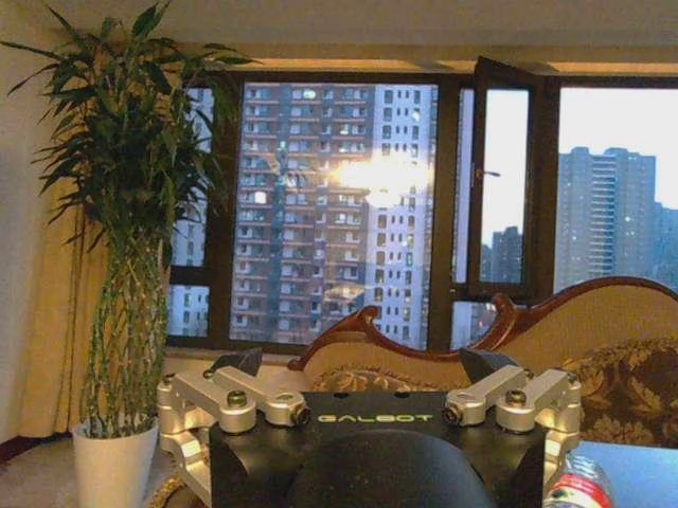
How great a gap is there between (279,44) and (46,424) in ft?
6.850

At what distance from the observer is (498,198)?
2.293 meters

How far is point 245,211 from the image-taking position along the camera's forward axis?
2.360m

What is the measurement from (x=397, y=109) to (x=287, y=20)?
0.808m

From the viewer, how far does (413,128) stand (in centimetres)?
234.9

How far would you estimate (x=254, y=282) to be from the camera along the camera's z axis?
92.63 inches

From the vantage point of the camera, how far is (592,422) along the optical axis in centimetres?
132.2

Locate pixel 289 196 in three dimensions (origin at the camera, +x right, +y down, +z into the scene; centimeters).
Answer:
(-28.8, -35.2, 236.0)

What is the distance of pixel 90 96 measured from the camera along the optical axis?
1.474 meters

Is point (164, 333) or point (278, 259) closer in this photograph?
point (164, 333)

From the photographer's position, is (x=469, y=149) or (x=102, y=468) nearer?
(x=102, y=468)

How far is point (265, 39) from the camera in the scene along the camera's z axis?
6.488ft

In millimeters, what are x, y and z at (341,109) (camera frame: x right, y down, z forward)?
(3, -841, 2359)

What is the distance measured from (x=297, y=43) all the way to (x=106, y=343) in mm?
1563

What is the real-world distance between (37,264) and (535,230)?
8.093 ft

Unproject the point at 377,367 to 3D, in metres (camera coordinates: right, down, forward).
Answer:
(0.131, 0.391, 1.504)

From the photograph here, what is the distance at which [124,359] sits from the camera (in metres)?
1.541

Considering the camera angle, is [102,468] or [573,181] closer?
[102,468]

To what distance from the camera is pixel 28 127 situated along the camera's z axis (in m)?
1.802

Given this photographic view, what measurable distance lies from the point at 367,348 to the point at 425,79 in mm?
1567

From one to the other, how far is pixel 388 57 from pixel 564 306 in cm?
149.5
